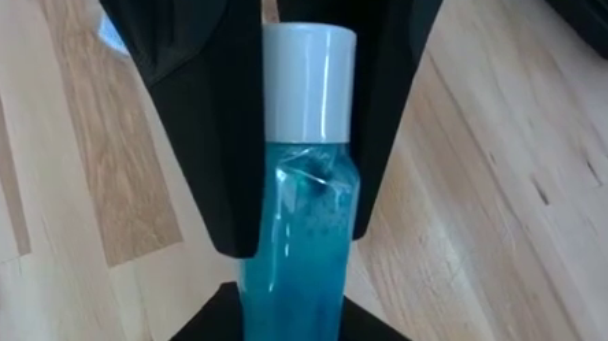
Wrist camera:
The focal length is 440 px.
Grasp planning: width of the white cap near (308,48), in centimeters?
1.6
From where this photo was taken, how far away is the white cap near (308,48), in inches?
2.9
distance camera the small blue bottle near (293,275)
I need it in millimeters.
79
